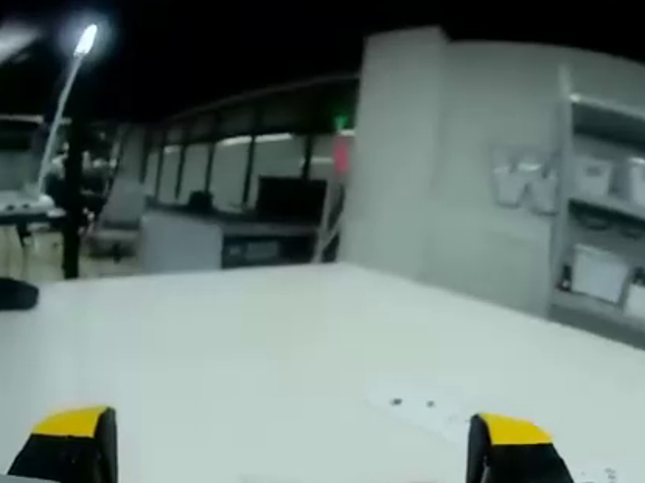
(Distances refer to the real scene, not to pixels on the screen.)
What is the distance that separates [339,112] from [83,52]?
3329 mm

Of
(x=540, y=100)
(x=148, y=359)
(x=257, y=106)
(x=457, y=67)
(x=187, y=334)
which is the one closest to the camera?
(x=148, y=359)

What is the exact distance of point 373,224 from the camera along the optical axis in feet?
9.204

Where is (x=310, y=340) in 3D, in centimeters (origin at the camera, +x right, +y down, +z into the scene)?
(-1.4, 12.2, 39.4)

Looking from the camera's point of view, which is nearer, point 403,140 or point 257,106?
point 403,140

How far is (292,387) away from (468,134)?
2.712m

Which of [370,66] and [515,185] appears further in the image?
[370,66]

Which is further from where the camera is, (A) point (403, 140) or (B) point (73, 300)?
(A) point (403, 140)

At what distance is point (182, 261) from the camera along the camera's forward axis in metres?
2.159

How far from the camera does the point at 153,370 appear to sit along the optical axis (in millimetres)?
251

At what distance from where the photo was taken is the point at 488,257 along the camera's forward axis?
2.280 m

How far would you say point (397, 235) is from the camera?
2.703 metres

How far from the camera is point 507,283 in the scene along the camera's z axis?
2197 millimetres

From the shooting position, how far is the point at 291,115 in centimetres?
373.0

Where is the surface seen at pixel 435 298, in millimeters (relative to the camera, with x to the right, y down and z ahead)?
(268, 130, 734)

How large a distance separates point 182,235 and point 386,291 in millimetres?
1809

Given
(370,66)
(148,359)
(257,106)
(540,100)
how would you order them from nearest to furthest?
(148,359), (540,100), (370,66), (257,106)

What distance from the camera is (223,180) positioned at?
4.223 metres

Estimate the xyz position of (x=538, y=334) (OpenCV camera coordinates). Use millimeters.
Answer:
(447, 177, 547)

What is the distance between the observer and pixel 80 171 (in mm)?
492

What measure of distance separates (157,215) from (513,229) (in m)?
2.678

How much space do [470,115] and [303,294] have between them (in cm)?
252.6

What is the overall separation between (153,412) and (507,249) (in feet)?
8.228
